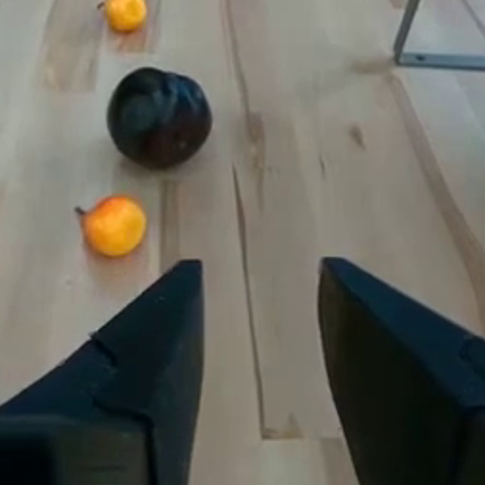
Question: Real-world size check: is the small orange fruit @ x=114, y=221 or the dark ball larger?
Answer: the dark ball

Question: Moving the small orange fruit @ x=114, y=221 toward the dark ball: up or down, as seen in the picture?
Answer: up

